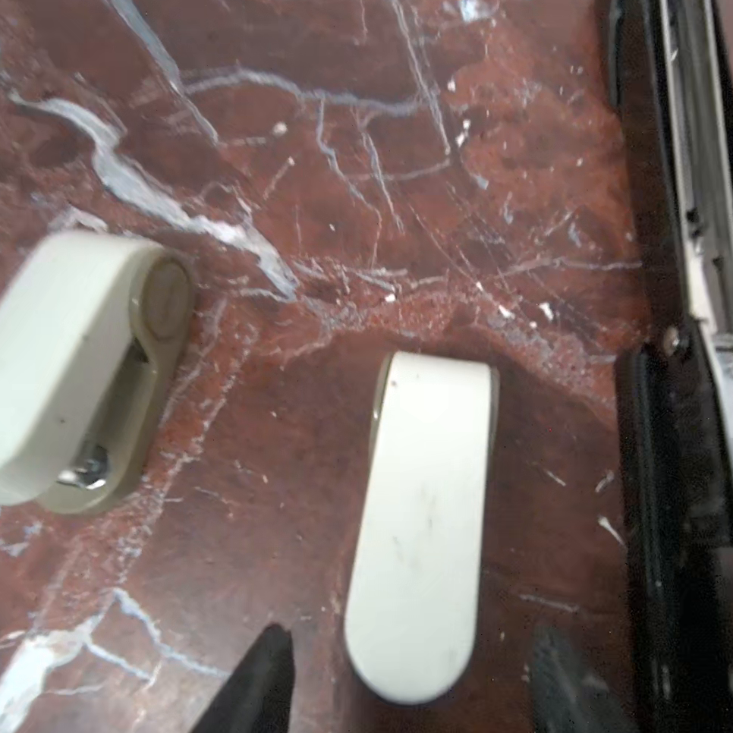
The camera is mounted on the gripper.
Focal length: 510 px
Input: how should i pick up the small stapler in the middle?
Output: grip it gently across its sides, without pressing the top down
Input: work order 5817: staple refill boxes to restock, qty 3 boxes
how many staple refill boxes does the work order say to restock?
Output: 3 boxes
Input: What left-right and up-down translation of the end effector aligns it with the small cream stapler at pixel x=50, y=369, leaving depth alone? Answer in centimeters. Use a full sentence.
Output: Along its own axes, the gripper should go toward the small cream stapler at pixel x=50, y=369 by 7.2 cm left and 3.7 cm up.
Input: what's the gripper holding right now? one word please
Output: nothing
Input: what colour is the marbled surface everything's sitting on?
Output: it's a reddish brown with white and grey veins.
